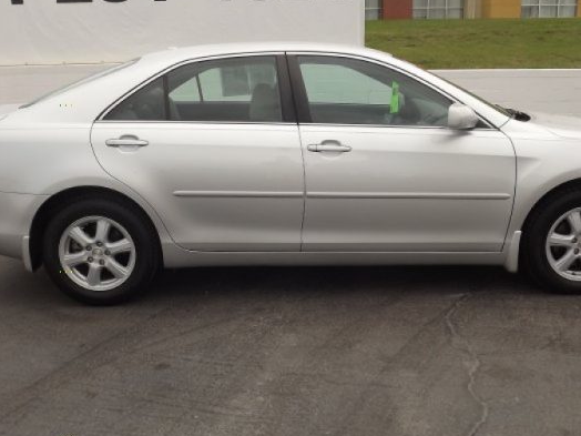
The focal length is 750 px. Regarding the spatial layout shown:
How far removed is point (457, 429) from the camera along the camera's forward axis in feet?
10.6

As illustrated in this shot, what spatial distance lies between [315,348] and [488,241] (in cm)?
136

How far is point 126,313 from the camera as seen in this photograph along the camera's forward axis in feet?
15.2

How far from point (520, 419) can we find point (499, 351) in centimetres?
74

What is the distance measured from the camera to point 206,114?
4.67 meters

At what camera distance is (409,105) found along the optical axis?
4.69 m

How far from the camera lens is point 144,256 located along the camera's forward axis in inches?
181

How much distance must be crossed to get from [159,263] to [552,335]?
92.9 inches

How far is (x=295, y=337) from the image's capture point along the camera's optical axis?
4.22m

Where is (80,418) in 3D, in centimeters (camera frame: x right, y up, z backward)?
(-94, -90, -335)

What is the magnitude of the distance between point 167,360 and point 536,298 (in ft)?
7.70

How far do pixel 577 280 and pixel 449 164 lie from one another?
112cm

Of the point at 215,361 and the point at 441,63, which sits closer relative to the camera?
the point at 215,361

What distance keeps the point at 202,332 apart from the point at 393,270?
166 cm

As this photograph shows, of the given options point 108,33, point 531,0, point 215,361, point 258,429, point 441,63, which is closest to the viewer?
point 258,429

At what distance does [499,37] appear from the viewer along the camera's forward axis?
1949cm

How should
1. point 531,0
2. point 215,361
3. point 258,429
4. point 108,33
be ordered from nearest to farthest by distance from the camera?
point 258,429
point 215,361
point 108,33
point 531,0

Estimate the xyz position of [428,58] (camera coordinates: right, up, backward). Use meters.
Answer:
(3.11, 3.60, -17.01)

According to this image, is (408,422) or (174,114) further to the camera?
(174,114)

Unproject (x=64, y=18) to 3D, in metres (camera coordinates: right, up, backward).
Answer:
(-3.33, 2.94, -11.06)

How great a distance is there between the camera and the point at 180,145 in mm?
4503

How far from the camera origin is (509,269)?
15.5 ft

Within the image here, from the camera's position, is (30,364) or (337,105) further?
(337,105)
